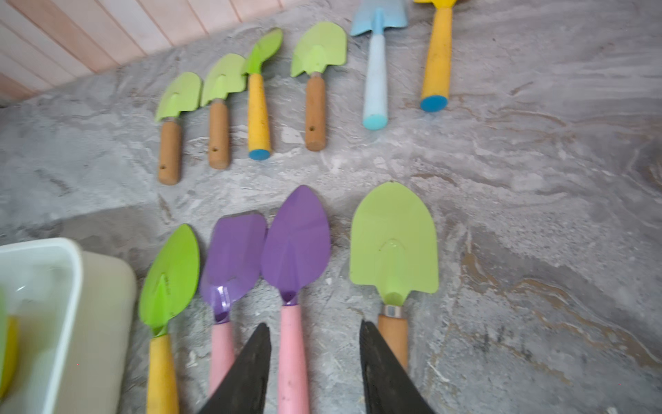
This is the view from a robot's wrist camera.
### With a gradient filter shading the upper part of the frame, which of the yellow handle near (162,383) or the purple shovel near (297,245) receives heavier shading?
a) the purple shovel
b) the yellow handle
a

### Which way would you flick the green blade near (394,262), right or left from the camera's view, to widen its gap to the yellow handle?
a) left
b) right
b

### Trimming the image upward from its lower edge, which of the yellow handle or the green blade is the last to be trimmed off?
a) the yellow handle
b) the green blade
b

### If a visual-servo error is the green blade's pixel position minus the yellow handle's, does the x part of that error point left or right?
a) left
b) right
b

